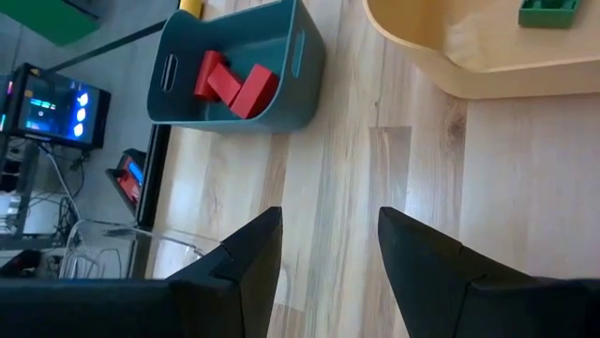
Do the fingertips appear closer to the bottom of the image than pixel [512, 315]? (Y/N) N
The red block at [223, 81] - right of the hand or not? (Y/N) N
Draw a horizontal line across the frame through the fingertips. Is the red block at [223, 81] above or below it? above
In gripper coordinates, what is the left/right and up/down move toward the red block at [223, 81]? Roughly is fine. 11cm to the left, then 3cm up
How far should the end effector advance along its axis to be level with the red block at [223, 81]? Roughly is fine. 28cm
